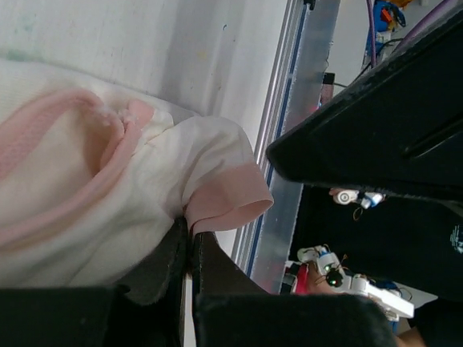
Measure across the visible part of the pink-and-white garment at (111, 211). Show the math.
Actual size ≈ 6.0 cm
Opposite edges: (111, 84), (111, 280)
Size in pixels = 280 − 84 = 196 px
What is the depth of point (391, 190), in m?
0.08
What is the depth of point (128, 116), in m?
0.09
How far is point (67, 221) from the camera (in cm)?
8.1
